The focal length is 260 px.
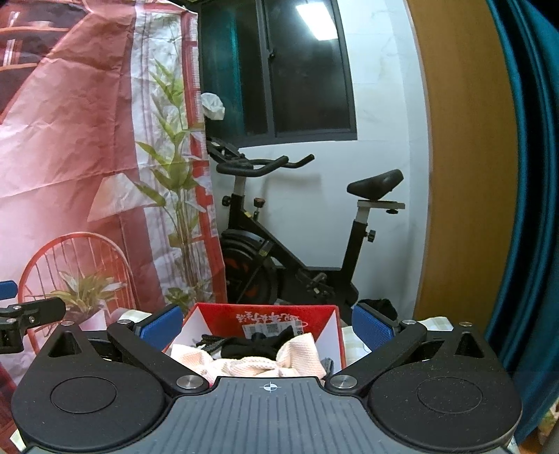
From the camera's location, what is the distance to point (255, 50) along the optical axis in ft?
4.442

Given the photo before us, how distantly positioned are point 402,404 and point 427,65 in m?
0.805

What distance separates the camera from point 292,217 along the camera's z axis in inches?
56.94

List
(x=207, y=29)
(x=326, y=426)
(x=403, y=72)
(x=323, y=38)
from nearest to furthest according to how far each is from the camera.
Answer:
(x=326, y=426)
(x=403, y=72)
(x=323, y=38)
(x=207, y=29)

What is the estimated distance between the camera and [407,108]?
1.004 meters

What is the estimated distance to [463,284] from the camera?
2.082 ft

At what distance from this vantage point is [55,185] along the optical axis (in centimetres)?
49.9

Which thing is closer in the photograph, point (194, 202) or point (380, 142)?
point (194, 202)

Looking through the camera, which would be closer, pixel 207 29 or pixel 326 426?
pixel 326 426

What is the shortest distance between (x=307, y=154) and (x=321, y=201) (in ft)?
0.854

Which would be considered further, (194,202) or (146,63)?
(194,202)

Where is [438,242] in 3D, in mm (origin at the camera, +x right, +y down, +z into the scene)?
(495, -5, 643)

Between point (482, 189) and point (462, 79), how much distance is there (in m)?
0.319

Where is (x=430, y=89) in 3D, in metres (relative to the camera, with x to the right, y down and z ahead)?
(0.445, -0.422, 0.515)

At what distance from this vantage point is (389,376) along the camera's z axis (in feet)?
0.180

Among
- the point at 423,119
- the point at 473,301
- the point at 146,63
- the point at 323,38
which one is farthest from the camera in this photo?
the point at 323,38

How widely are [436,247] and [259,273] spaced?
86.0 cm

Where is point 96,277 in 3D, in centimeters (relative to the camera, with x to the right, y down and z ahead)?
(-50.7, 9.9, 64.4)

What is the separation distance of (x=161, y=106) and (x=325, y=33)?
1.084 m

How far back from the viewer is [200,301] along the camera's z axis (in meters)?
1.098

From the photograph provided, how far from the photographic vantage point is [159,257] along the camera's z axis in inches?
35.05

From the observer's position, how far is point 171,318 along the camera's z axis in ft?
0.381

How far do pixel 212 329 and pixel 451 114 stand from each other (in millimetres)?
833
